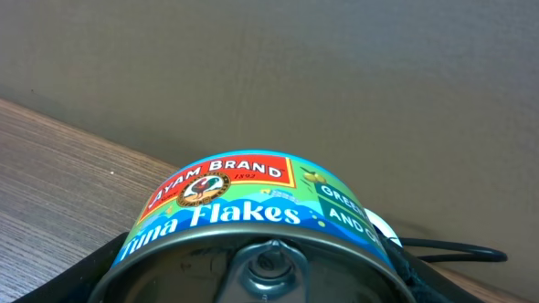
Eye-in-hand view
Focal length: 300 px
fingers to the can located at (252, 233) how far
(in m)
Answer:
0.040m
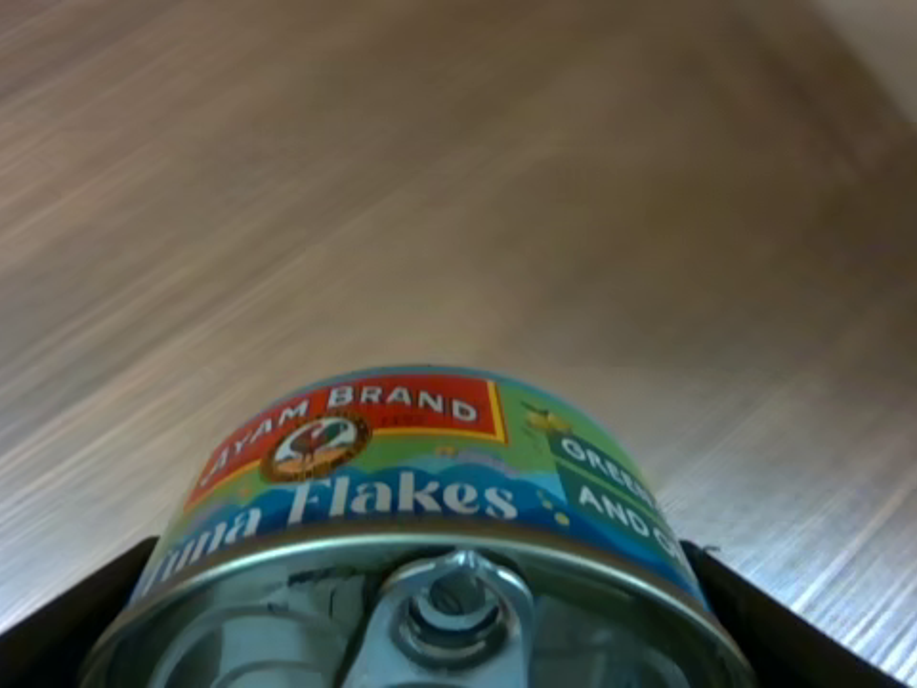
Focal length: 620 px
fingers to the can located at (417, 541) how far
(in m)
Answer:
0.038m
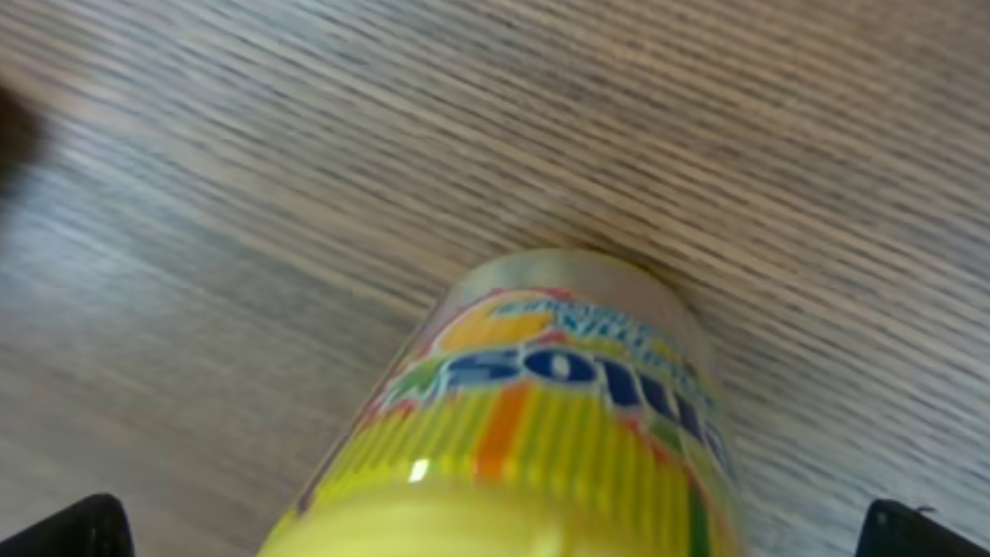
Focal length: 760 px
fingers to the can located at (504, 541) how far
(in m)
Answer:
0.034m
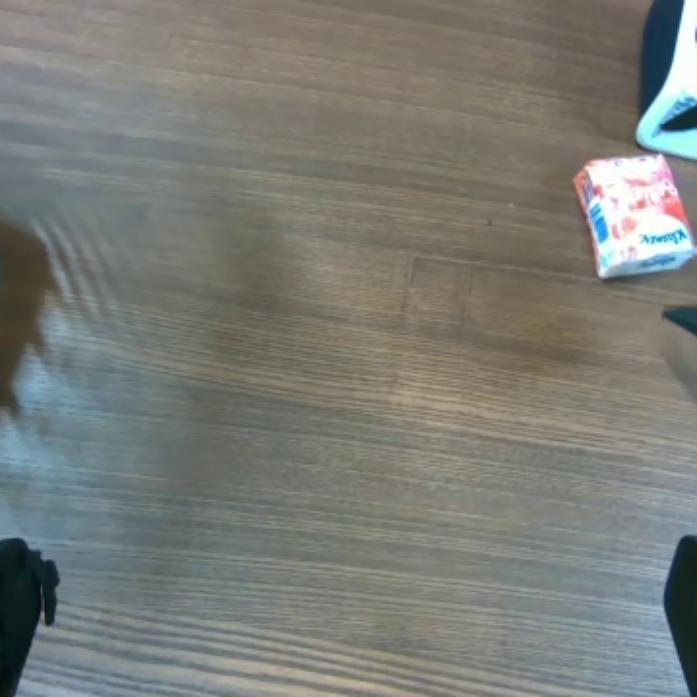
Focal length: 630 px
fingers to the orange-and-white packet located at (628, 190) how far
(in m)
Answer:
0.356m
